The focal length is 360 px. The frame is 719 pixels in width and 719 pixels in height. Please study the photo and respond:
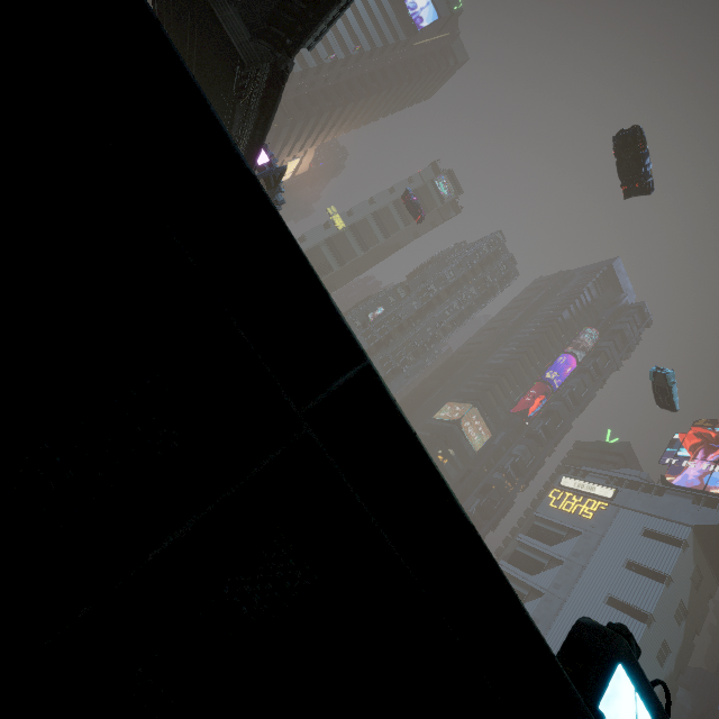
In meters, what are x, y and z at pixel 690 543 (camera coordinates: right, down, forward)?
(45.84, 25.45, 49.81)

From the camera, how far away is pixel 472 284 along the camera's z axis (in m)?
77.4

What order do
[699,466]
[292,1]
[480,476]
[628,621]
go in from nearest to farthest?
[292,1] → [628,621] → [699,466] → [480,476]

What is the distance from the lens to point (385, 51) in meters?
64.9

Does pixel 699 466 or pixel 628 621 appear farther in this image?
pixel 699 466

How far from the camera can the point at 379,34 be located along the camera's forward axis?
206 feet

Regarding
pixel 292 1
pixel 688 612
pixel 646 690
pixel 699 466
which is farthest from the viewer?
pixel 699 466

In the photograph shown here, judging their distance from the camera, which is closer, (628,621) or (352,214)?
(628,621)

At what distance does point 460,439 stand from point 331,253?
149 ft

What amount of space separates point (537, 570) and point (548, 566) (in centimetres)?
182

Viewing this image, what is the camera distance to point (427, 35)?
6856cm

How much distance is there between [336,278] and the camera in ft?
226

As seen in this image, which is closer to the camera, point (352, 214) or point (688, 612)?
point (688, 612)

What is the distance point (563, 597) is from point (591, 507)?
16.4 metres

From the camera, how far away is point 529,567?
58500 millimetres

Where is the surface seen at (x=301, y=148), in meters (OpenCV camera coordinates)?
(-11.75, -42.77, 73.00)

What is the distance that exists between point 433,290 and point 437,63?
49.5 metres

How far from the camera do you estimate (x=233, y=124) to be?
41.8ft

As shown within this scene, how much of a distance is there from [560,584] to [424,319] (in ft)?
160

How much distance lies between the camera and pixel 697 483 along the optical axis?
180 feet

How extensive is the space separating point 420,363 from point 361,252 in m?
24.6

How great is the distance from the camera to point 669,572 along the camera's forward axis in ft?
155

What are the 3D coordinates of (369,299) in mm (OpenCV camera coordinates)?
(1977, -12445, 74438)
